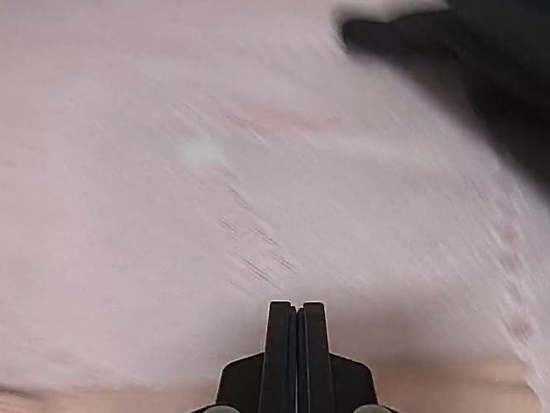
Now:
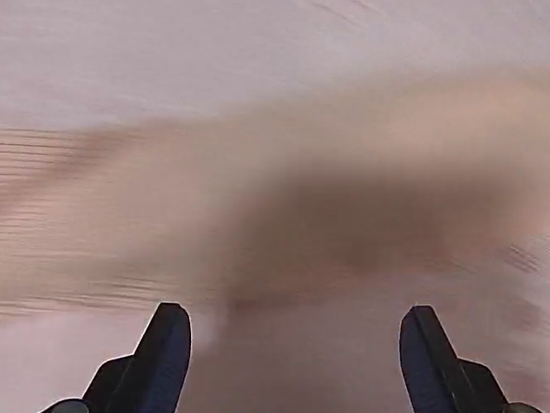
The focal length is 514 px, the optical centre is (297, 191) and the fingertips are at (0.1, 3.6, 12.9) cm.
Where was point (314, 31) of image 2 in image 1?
[238, 294]
